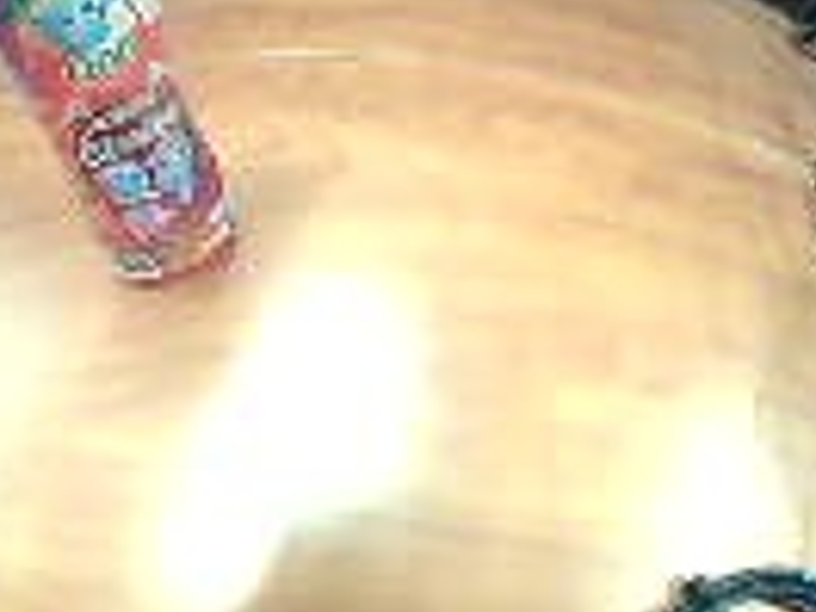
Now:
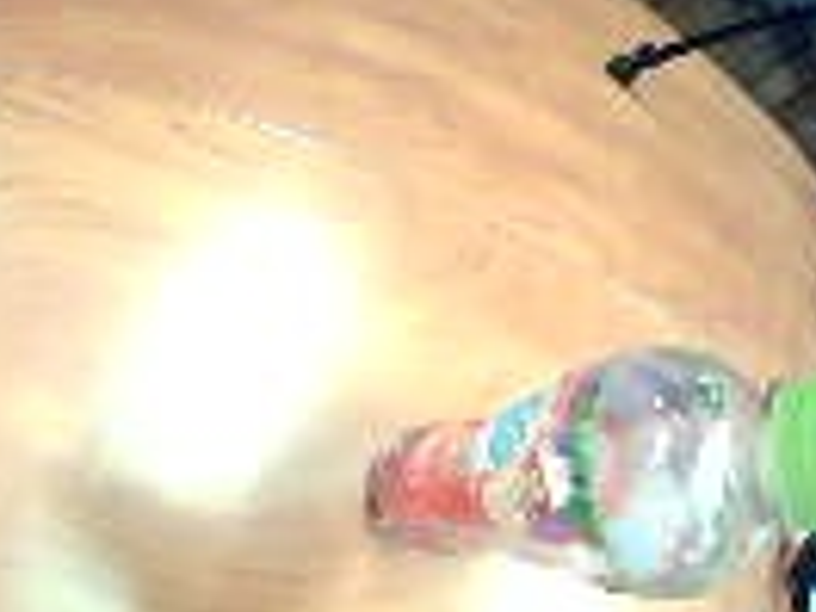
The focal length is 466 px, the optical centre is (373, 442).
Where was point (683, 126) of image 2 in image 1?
out of view
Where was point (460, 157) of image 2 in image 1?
[259, 33]
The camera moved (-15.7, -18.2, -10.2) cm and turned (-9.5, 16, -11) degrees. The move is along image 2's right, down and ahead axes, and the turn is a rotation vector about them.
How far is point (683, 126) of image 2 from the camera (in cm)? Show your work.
Match in image 1: out of view, so can't triangulate
Depth ≈ 44.8 cm
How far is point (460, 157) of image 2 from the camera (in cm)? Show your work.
Match in image 1: (259, 33)
Lens distortion: too large to triangulate
Depth ≈ 30.9 cm
